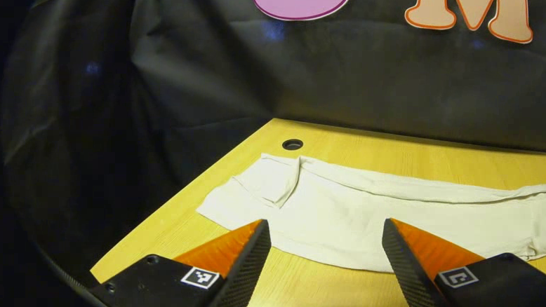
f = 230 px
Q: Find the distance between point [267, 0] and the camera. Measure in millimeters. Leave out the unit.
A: 407
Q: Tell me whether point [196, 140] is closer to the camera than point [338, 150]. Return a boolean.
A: False
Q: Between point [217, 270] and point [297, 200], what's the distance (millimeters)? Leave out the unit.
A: 317
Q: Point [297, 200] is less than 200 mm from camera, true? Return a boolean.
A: False
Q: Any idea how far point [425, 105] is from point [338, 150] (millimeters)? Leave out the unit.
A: 245
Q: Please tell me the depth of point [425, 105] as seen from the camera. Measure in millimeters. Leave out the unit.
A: 417
